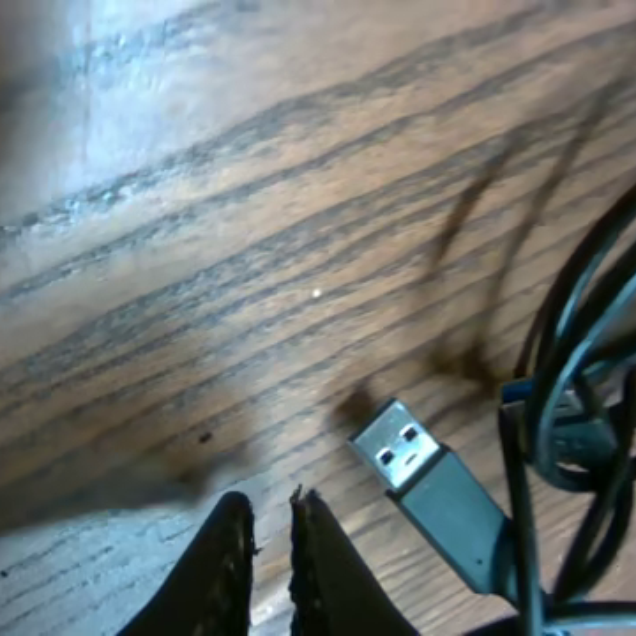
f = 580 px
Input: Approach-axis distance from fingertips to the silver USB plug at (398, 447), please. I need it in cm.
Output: 1.7 cm
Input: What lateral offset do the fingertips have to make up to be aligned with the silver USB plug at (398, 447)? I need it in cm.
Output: Right by 2.4 cm
